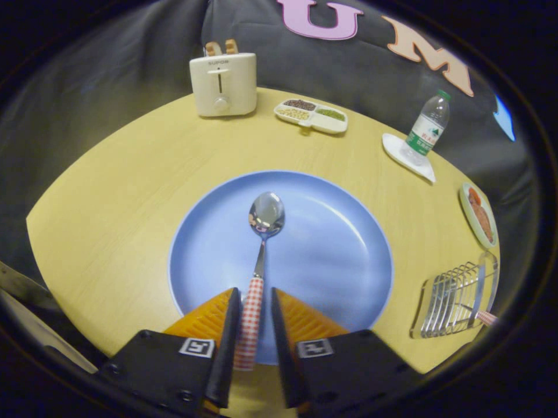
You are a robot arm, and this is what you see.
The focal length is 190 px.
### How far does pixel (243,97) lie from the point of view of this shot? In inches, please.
About 12.0 in

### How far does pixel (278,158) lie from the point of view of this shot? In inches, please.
About 10.7 in

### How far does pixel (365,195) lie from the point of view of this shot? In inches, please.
About 9.7 in

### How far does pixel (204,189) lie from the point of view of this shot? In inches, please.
About 8.7 in

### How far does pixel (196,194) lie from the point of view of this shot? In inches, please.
About 8.4 in

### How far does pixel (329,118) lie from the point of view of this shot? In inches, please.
About 14.3 in

